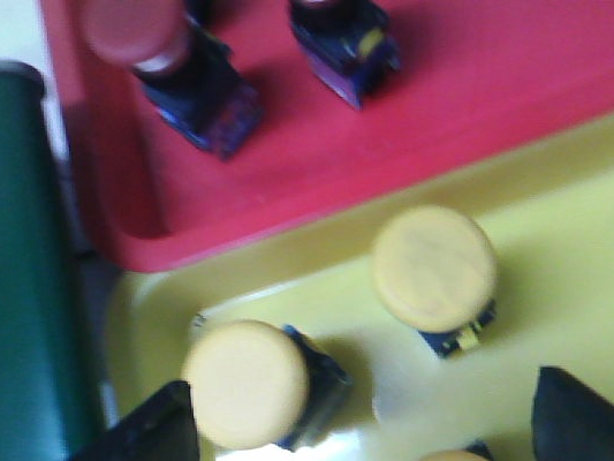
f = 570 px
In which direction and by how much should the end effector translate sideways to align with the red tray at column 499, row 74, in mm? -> right 60
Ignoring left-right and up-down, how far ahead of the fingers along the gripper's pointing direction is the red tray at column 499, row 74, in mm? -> 178
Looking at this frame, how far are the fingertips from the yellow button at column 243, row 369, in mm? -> 64
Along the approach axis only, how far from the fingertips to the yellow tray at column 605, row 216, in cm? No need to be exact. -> 14
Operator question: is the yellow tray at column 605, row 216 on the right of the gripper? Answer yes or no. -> Yes
